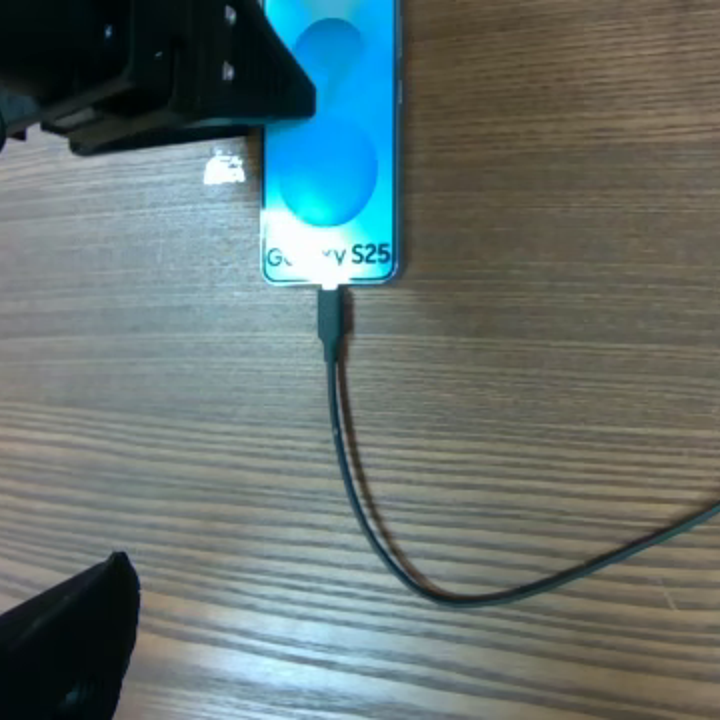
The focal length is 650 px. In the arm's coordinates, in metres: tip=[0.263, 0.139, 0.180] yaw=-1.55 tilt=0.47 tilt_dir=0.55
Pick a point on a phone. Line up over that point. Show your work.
Phone: pixel (329, 217)
Going straight down, the gripper lands at: (564, 429)
Error right in the image ≈ -0.107 m
Error up in the image ≈ 0.095 m
Image right, in the arm's axes = (cos(yaw), sin(yaw)) = (cos(-1.55), sin(-1.55)) = (0.021, -1.000)
Image up, in the arm's axes = (-sin(yaw), cos(yaw)) = (1.000, 0.021)
Move = error right · image right + error up · image up = -0.107 · (0.021, -1.000) + 0.095 · (1.000, 0.021) = (0.093, 0.109) m
Target = tip + move = (0.263, 0.139) + (0.093, 0.109) = (0.356, 0.248) m
Length of the move = √(0.093² + 0.109²) = 0.143 m
Lined up before moving (within 0.02 m)? 0.143 ≥ 0.02, so no
